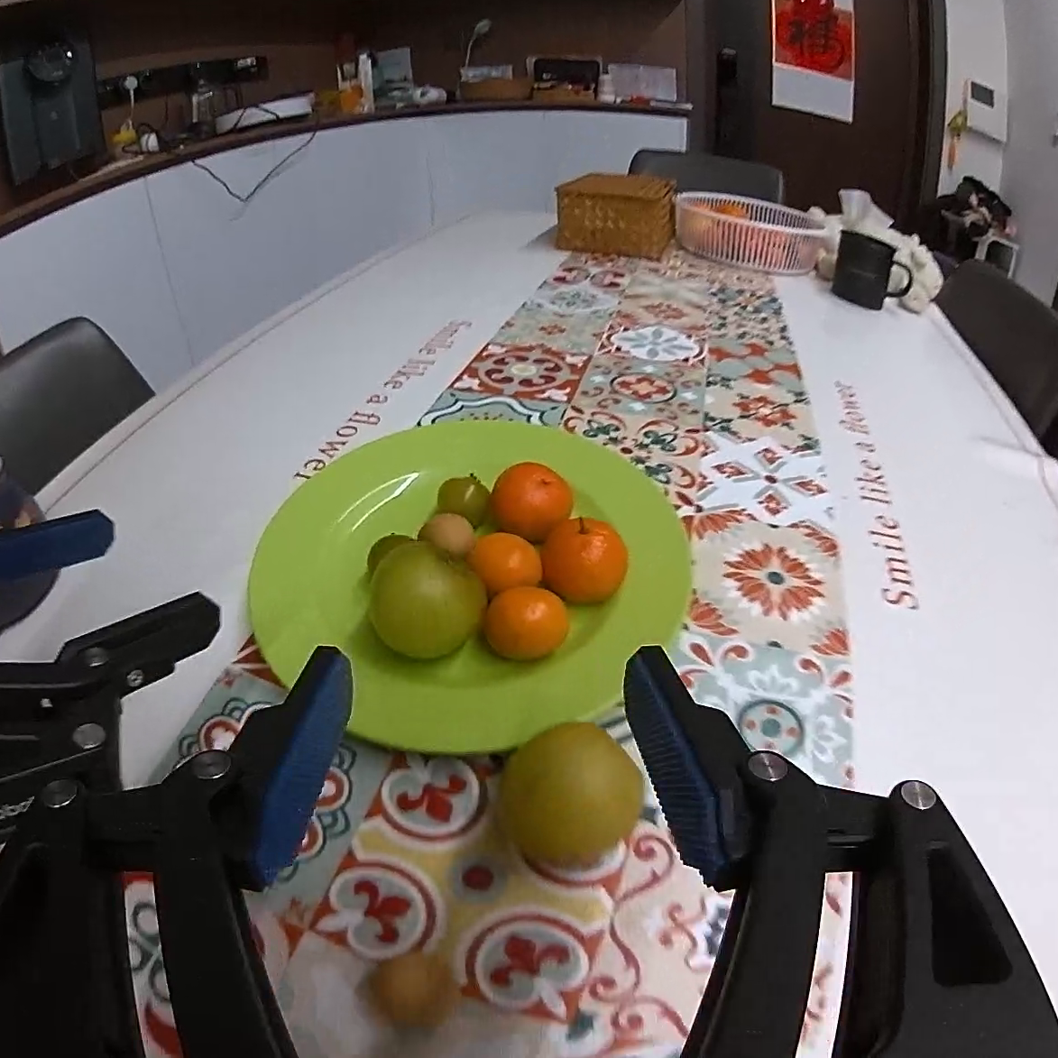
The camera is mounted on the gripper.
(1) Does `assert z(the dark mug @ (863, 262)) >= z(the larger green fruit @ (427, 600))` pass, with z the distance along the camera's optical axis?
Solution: yes
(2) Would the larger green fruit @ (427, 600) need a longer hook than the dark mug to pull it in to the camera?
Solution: no
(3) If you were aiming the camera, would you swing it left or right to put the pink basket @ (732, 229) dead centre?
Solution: right
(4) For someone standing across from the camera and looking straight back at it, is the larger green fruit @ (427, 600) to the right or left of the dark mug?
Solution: right
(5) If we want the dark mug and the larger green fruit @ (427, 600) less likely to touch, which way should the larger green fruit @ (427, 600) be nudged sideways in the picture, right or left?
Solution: left
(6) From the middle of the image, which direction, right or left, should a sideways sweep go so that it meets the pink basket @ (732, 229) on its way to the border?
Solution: right
